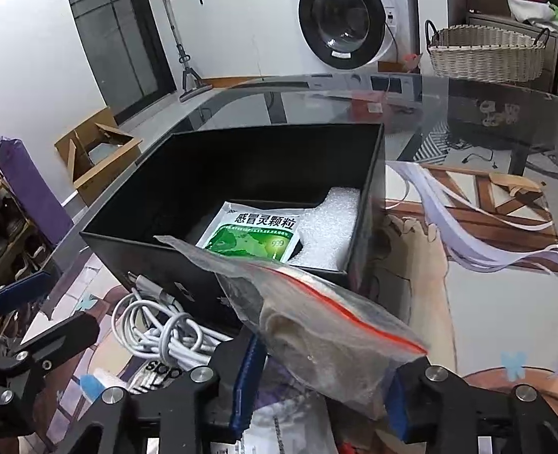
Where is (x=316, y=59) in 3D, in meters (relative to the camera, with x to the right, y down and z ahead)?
(0.161, -0.835, 1.364)

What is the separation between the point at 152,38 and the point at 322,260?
2453 mm

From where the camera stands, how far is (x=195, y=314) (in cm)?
18.7

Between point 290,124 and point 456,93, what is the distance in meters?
0.362

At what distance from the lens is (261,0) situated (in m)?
1.407

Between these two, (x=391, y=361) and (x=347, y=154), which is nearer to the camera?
(x=391, y=361)

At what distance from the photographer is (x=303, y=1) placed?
1151 mm

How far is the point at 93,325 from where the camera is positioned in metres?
0.136

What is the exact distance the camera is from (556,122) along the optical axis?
289 mm

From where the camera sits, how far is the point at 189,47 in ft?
6.570

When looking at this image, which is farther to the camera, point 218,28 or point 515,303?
point 218,28

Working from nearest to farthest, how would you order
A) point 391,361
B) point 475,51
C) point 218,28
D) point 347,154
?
1. point 391,361
2. point 347,154
3. point 475,51
4. point 218,28

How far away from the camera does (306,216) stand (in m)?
0.212

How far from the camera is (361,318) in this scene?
84mm

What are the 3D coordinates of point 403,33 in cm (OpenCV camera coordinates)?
(48.4, -81.6, 102.2)

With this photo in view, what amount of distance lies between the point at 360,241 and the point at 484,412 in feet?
0.267

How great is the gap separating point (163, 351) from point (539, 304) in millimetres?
214

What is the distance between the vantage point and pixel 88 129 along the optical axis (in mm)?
1189

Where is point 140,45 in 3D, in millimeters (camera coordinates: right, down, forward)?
(-1070, -1342, 1842)

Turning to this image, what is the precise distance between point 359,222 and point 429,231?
10.6 cm

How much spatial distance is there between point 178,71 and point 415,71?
1.784 metres

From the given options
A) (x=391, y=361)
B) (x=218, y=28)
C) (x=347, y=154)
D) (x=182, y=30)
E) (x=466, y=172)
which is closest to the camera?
(x=391, y=361)

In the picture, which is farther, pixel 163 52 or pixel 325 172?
pixel 163 52
